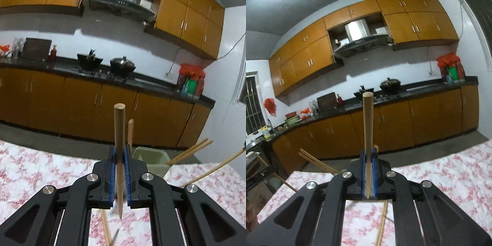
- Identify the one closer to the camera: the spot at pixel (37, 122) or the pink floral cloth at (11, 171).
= pink floral cloth at (11, 171)
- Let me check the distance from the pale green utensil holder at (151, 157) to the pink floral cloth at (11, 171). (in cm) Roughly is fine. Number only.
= 40
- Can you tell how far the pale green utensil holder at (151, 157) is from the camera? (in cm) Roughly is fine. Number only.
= 37
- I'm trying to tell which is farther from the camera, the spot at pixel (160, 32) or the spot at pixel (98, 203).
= spot at pixel (160, 32)
